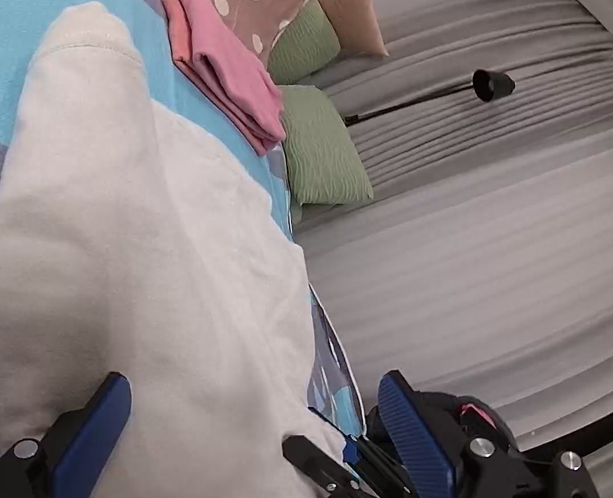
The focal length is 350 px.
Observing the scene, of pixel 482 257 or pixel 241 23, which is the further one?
pixel 482 257

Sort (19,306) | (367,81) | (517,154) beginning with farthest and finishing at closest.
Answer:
(367,81), (517,154), (19,306)

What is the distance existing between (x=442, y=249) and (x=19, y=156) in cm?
124.6

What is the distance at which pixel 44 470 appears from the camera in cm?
5.0

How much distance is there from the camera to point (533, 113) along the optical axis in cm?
111.6

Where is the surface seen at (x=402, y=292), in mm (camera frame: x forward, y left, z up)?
(1217, -342, -148)

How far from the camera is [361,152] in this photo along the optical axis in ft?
4.417

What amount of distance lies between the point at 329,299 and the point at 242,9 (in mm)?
1036

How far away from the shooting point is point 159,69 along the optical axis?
0.810 feet

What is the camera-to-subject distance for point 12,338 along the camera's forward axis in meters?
0.069

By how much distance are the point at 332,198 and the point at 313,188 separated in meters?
0.069

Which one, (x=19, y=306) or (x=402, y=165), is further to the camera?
(x=402, y=165)

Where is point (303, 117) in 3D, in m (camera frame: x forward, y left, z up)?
(1.193, 0.000, 0.465)

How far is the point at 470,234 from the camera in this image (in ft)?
3.802

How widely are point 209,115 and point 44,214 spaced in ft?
0.815

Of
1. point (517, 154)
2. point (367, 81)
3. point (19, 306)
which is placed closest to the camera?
point (19, 306)

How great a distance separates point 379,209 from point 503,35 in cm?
106.6

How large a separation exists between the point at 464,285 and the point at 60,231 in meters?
1.231

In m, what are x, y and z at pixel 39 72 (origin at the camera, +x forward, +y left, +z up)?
(0.097, 0.101, 0.075)

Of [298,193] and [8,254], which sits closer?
[8,254]

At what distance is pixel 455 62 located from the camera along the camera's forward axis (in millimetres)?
1272

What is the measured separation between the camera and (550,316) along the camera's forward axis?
1008mm

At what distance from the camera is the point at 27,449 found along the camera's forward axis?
51 mm
